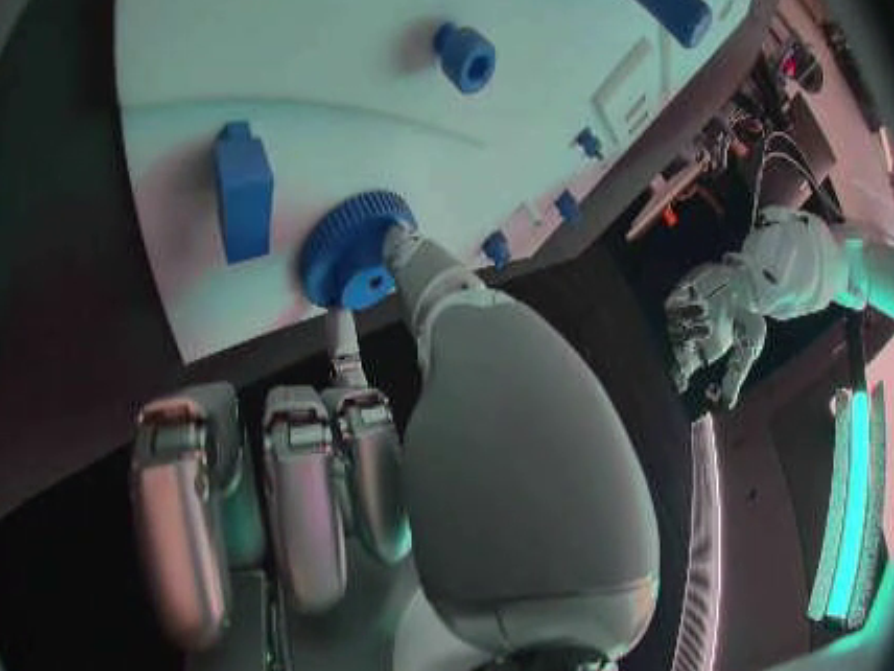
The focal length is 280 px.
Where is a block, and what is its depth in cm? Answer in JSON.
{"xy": [241, 187], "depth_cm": 4.9}
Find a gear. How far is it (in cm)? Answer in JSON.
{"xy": [356, 249], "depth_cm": 11.7}
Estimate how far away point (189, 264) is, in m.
0.079
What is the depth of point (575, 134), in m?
0.160
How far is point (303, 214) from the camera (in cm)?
9.7
